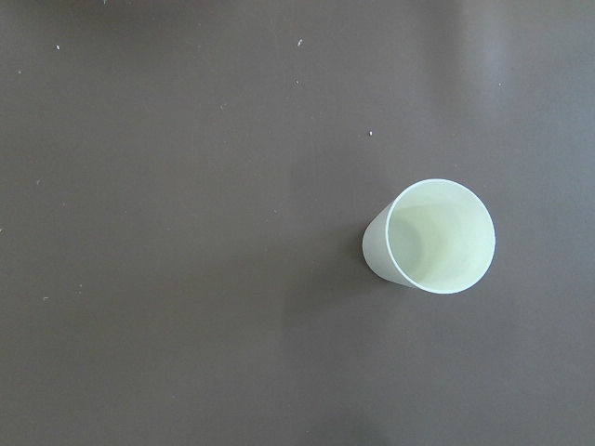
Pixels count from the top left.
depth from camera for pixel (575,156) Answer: That's 40.8 centimetres.
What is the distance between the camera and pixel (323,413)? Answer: The depth is 33.5 centimetres.
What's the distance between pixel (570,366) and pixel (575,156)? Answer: I get 19.3 centimetres.
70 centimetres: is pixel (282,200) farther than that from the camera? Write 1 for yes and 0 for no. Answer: 0
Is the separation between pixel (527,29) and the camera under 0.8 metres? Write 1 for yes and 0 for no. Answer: 1
